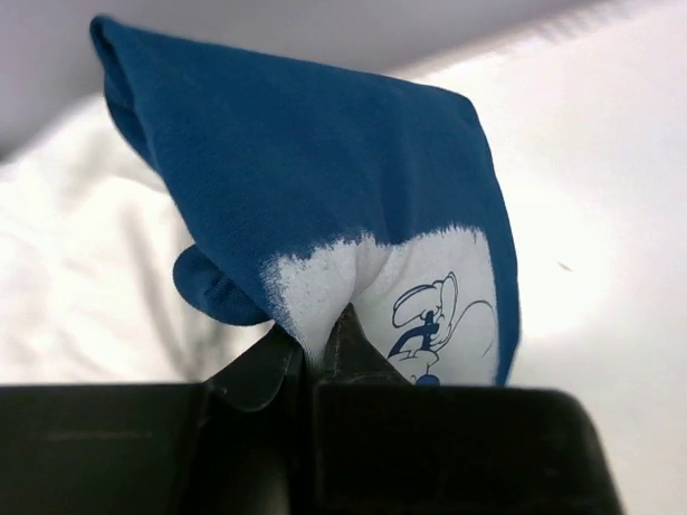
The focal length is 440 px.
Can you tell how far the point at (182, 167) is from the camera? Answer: approx. 12.0 centimetres
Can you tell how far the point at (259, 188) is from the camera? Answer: approx. 12.8 centimetres
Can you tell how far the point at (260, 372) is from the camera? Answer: approx. 8.5 centimetres
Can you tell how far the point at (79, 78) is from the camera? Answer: approx. 30.0 centimetres
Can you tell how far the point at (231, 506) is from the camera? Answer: approx. 5.3 centimetres
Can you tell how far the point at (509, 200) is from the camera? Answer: approx. 32.4 centimetres
